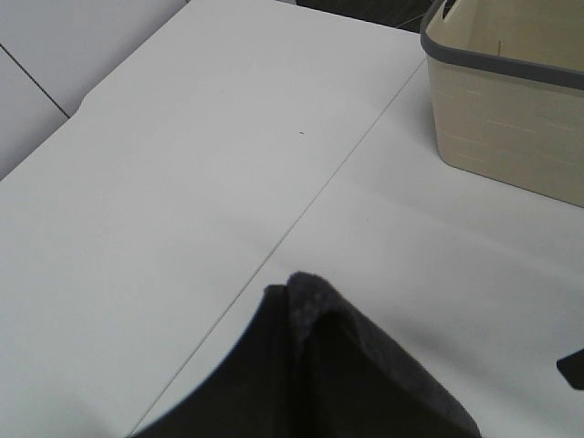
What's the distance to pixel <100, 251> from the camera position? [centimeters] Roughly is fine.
Pixel <100, 251> sits about 70 centimeters away.
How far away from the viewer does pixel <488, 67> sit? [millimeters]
It's 440 millimeters away.
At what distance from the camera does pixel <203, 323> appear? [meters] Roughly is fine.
Maybe 0.58 meters.
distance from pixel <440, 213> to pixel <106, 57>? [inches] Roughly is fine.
Roughly 30 inches.
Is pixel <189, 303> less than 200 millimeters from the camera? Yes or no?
No
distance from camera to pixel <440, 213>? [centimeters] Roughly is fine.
Close to 58 centimeters.
